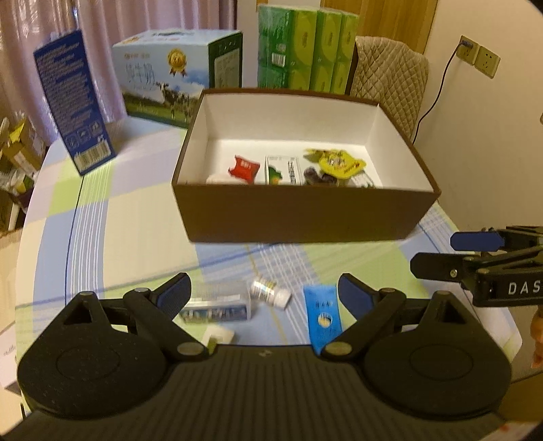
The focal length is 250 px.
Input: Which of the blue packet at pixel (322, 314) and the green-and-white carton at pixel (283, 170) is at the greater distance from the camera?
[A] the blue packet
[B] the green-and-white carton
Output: B
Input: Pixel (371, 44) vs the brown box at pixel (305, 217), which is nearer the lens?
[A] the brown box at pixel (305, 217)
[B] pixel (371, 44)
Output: A
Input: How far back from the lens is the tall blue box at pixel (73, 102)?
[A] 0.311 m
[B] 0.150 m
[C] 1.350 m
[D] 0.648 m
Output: A
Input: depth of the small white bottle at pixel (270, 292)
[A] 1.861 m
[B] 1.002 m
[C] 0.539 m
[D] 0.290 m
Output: D
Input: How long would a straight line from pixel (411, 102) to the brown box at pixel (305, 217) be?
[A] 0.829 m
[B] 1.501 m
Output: A
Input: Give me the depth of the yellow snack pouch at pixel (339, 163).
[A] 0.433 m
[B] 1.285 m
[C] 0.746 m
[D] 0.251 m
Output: A
